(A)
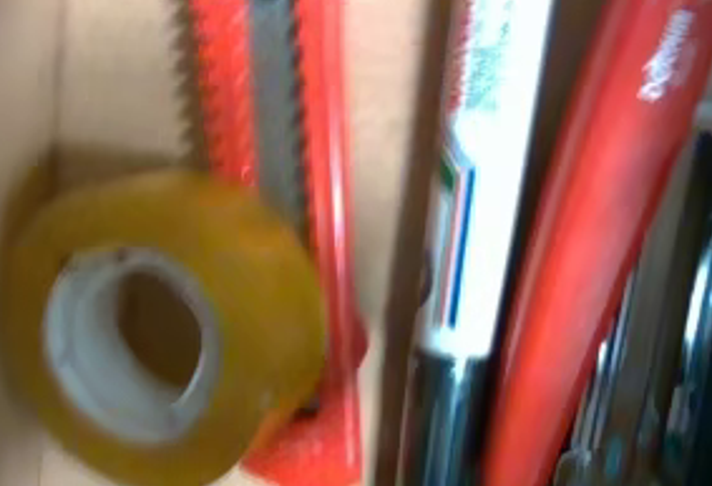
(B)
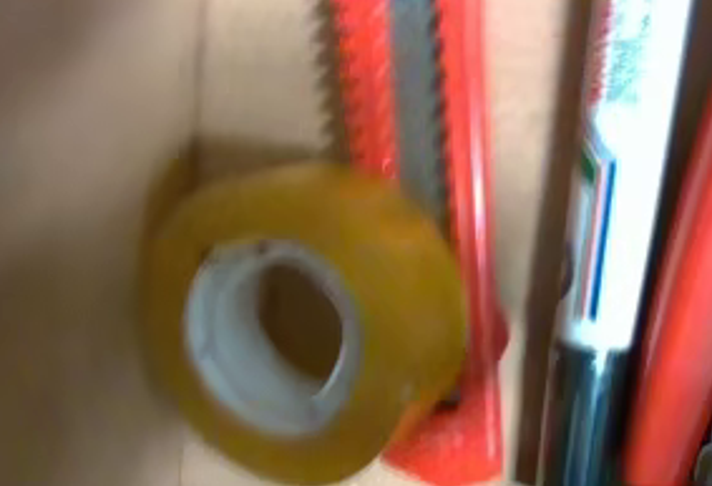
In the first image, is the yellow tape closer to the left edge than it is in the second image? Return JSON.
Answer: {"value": "yes"}
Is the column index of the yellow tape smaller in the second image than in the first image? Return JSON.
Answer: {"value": "no"}
